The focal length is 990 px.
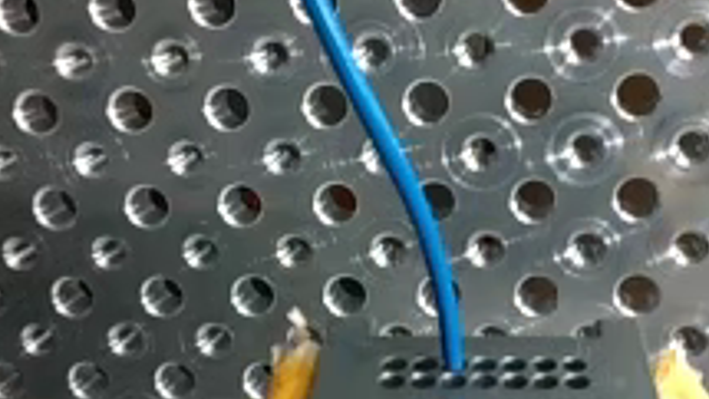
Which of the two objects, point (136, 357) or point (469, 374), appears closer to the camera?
point (469, 374)

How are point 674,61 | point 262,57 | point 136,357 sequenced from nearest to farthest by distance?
1. point 674,61
2. point 262,57
3. point 136,357

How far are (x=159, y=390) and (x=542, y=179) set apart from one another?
9.8 centimetres

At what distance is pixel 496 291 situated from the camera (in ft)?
0.655

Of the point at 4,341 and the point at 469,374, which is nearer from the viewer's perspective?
the point at 469,374

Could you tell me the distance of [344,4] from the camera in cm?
19.1

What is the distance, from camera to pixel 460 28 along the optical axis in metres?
0.186

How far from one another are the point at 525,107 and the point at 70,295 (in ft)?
0.352

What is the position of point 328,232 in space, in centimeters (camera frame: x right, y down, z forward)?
(-0.5, 0.7, 20.4)

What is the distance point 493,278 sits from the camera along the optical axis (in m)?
0.199

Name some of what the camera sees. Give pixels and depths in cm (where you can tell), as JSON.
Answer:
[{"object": "blue cable", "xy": [377, 120]}, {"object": "grey connector", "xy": [483, 394], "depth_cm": 12.3}]

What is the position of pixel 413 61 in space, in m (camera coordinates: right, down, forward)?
(0.011, -0.026, 0.190)

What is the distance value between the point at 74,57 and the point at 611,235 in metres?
0.113

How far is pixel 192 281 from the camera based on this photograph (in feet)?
0.703

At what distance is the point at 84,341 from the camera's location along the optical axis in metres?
0.225

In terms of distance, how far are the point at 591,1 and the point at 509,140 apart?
3.0cm

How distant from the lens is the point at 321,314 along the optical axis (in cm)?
21.0

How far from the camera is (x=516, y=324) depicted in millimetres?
201
